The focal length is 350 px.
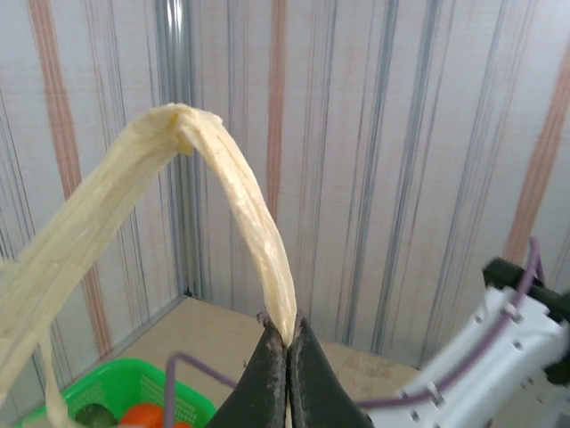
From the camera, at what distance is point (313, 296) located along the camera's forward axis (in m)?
0.896

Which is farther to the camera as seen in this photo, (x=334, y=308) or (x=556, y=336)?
(x=334, y=308)

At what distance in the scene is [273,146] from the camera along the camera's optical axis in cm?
81.3

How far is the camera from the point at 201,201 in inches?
36.96

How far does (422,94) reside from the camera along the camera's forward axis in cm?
65.6

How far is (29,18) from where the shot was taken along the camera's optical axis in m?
0.541

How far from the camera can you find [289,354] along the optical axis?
2.94 inches

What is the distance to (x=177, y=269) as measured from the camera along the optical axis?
3.272 ft

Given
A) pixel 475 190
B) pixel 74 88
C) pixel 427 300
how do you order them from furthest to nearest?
1. pixel 427 300
2. pixel 475 190
3. pixel 74 88

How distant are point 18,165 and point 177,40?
1.465 feet

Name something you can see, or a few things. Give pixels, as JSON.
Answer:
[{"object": "handle", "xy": [237, 187]}]

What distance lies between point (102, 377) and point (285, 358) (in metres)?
0.680

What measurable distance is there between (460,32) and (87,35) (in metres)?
0.669

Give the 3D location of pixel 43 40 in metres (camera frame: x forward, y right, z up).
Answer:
(0.562, -0.390, 0.280)

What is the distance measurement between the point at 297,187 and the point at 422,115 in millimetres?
308

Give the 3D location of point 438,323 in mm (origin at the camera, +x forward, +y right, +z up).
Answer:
(784, 358, -253)

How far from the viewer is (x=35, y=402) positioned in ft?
2.154

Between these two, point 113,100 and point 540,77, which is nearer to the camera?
point 540,77
